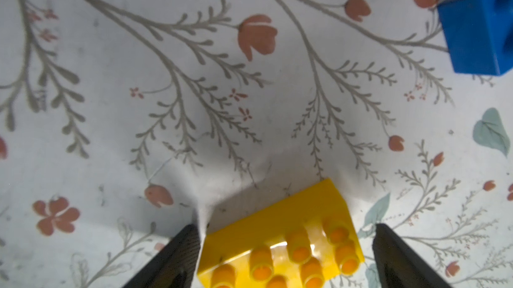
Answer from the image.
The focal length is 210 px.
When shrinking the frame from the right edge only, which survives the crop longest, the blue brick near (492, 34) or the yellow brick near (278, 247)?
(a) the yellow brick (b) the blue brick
a
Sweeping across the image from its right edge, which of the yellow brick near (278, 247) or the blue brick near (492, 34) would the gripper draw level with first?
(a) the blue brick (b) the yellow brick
a
